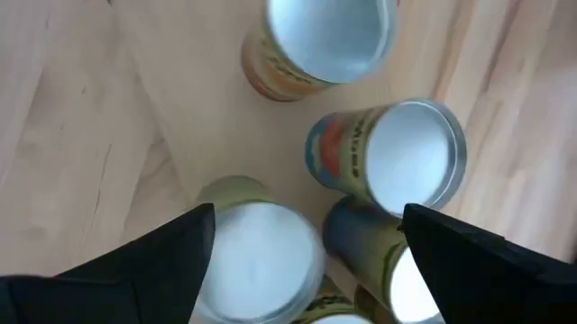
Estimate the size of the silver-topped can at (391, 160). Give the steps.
Actual size ≈ 10.9 cm
Opposite edges: (312, 174), (465, 147)
Apparent size = √((465 − 312)² + (174 − 147)²) = 155 px
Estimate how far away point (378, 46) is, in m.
0.15
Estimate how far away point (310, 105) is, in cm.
24.6
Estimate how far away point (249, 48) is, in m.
0.21
